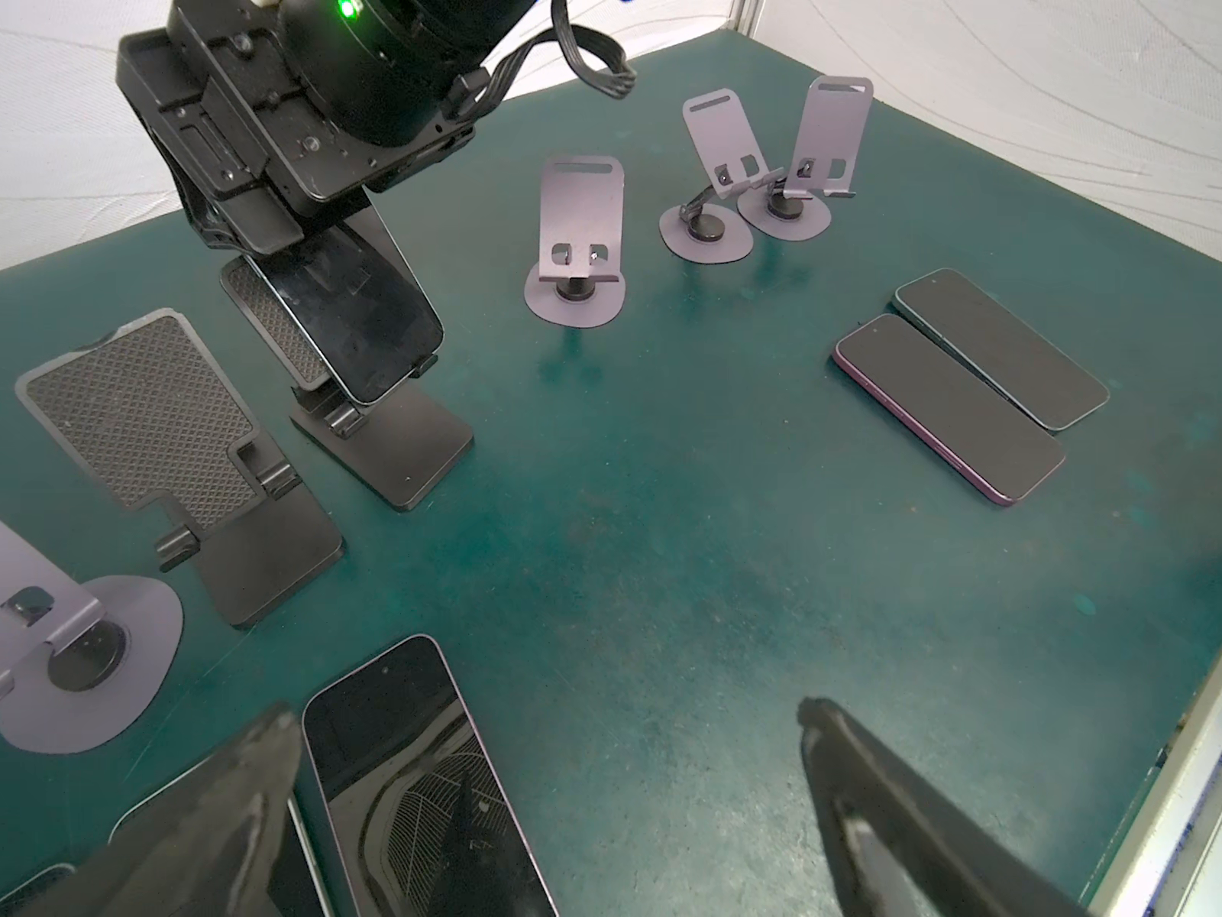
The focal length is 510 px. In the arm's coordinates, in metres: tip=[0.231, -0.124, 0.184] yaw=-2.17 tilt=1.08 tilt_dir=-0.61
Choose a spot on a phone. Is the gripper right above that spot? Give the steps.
Phone: at (356, 318)
Where the gripper would land: (537, 791)
Error right in the picture ≈ -0.097 m
Error up in the picture ≈ 0.199 m
Picture right, in the arm's axes = (cos(yaw), sin(yaw)) = (cos(-2.17), sin(-2.17)) = (-0.564, -0.826)
Picture up, in the arm's axes = (-sin(yaw), cos(yaw)) = (0.826, -0.564)
Move = error right × picture right + error up × picture up = -0.097 × (-0.564, -0.826) + 0.199 × (0.826, -0.564) = (0.219, -0.032) m
Target = tip + move = (0.231, -0.124) + (0.219, -0.032) = (0.450, -0.156) m
Distance to move = √(0.219² + (-0.032)²) = 0.221 m
Lined up (within 0.02 m)? 0.221 ≥ 0.02, so no
